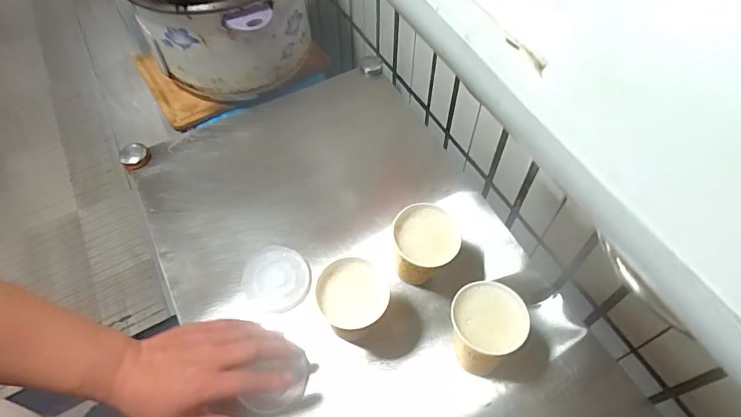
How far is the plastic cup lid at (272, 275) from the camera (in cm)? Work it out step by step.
Edges: (241, 279), (311, 279)
Real size ≈ 8.7 cm
Apparent size = 311 − 241 = 70 px
Focal length ≈ 460 px
Distance = focal length × real size / apparent size = 460 × 8.7 / 70 = 57.2 cm
